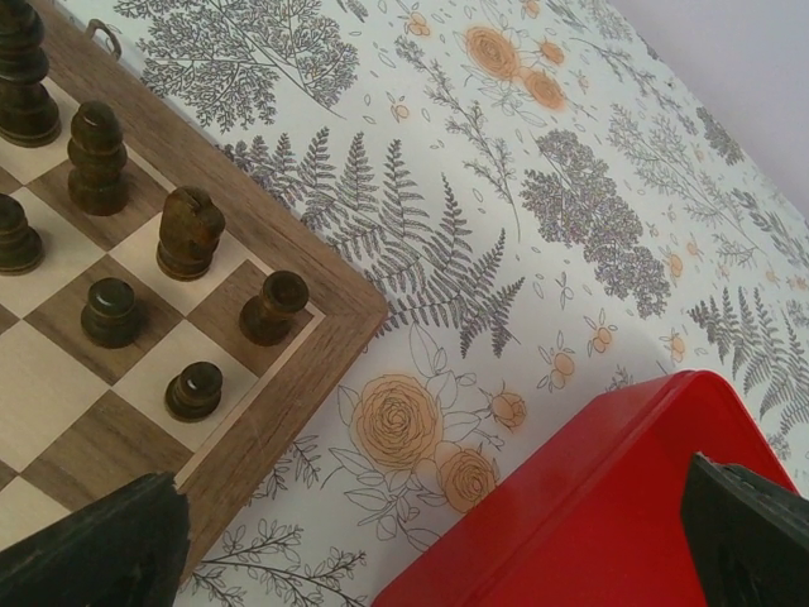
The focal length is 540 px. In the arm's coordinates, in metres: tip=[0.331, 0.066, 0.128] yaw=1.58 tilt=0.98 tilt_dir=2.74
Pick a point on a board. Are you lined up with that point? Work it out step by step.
Board: at (36, 423)
Where the gripper would land, going straight down: (278, 526)
Gap right in the image ≈ -0.075 m
Gap up in the image ≈ 0.023 m
Image right, in the arm's axes = (cos(yaw), sin(yaw)) = (cos(1.58), sin(1.58)) = (-0.009, 1.000)
Image up, in the arm's axes = (-sin(yaw), cos(yaw)) = (-1.000, -0.009)
Move = gap right * image right + gap up * image up = -0.075 * (-0.009, 1.000) + 0.023 * (-1.000, -0.009) = (-0.022, -0.075) m
Goal = tip + move = (0.331, 0.066) + (-0.022, -0.075) = (0.309, -0.009) m
Length of the move = sqrt((-0.022)^2 + (-0.075)^2) = 0.078 m
Lined up (within 0.02 m)? 0.078 >= 0.02, so no
